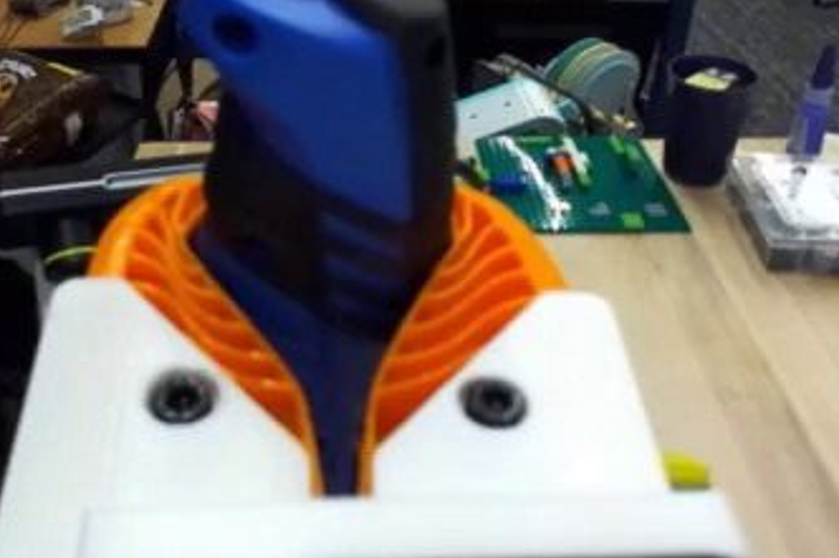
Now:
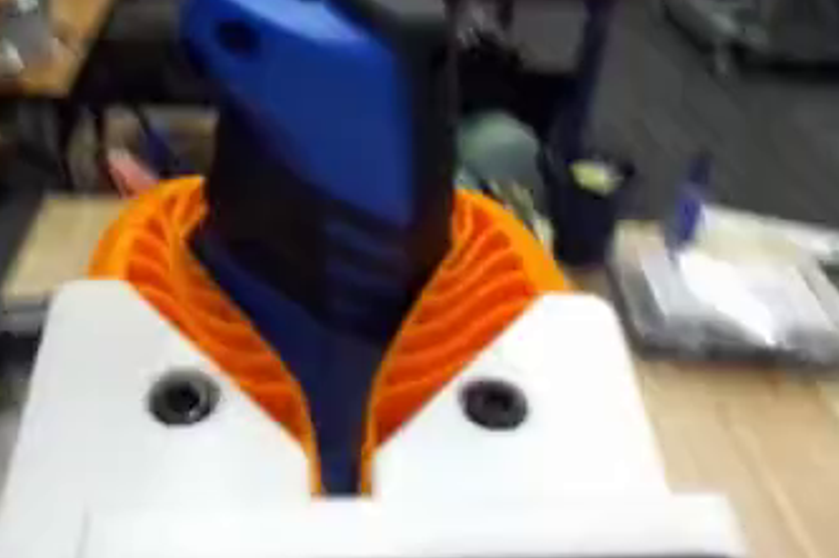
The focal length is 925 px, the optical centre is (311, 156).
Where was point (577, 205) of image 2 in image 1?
[697, 116]
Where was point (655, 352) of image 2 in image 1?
[788, 263]
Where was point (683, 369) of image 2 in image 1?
[817, 279]
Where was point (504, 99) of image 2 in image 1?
[594, 32]
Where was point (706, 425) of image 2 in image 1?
out of view
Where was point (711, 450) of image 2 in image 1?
out of view
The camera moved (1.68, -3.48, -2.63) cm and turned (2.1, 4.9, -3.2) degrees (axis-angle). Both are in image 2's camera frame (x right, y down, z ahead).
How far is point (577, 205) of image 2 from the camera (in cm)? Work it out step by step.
Match in image 1: (697, 116)
Lens distortion: small
Without the rotation = (697, 116) rotated by (-2.1, -4.9, 3.2) degrees = (608, 169)
Disparity in y = 169 - 205 = -36 px
Pixels from centre = 169 - 156 = 13 px
Depth = (focal length × move down - pixels from centre × move ahead) / disparity = (925 × (-3.48) - 13 × (-2.63)) / (-36) = (-3219 - (-34.19)) / (-36) = -3184.81 / (-36) = 88.5 cm
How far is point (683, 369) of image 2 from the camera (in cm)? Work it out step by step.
Match in image 1: (817, 279)
Lens distortion: small
Without the rotation = (817, 279) rotated by (-2.1, -4.9, 3.2) degrees = (713, 333)
Disparity in y = 333 - 369 = -36 px
Pixels from centre = 333 - 156 = 177 px
Depth = (focal length × move down - pixels from centre × move ahead) / disparity = (925 × (-3.48) - 177 × (-2.63)) / (-36) = (-3219 - (-465.51)) / (-36) = -2753.49 / (-36) = 76.5 cm
